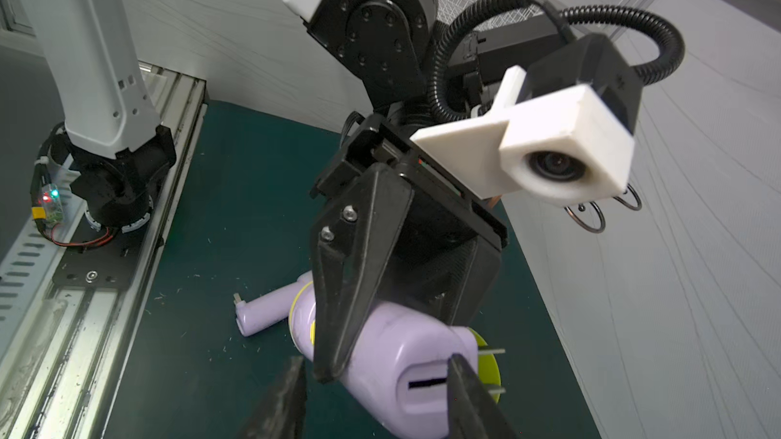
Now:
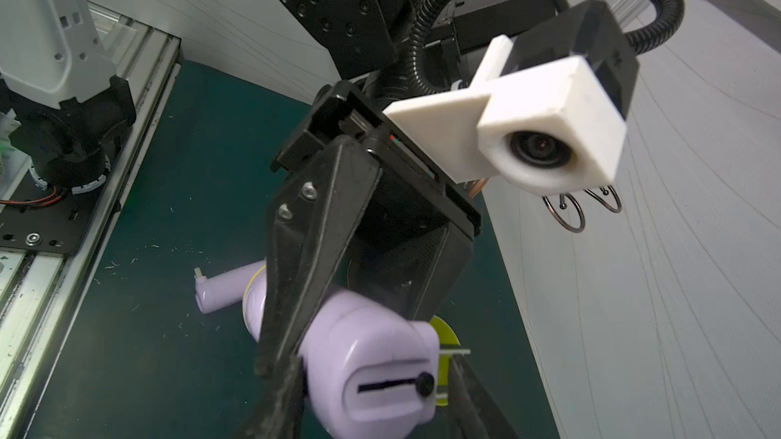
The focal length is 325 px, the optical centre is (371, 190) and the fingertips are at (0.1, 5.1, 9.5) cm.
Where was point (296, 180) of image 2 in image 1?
[336, 205]
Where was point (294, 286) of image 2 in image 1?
[341, 299]
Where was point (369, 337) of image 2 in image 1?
[415, 339]
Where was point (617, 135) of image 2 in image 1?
[625, 149]
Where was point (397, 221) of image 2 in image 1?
[428, 237]
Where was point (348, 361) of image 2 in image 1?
[398, 360]
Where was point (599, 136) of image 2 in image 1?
[609, 152]
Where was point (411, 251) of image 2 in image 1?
[443, 264]
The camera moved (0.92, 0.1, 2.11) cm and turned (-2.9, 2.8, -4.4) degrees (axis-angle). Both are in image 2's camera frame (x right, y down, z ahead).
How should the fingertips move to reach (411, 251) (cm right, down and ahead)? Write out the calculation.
Same point in image 1: (443, 264)
Lens distortion: small, but non-square pixels can throw off triangulation
Depth ≈ 15.3 cm
Right of the camera ≈ 1.9 cm
Down from the camera ≈ 2.7 cm
From the fingertips = (right, down, depth) − fingertips = (1.9, 2.7, 15.3) − (0.1, 5.1, 9.5) = (1.8, -2.4, 5.8) cm
Between the fingers? no
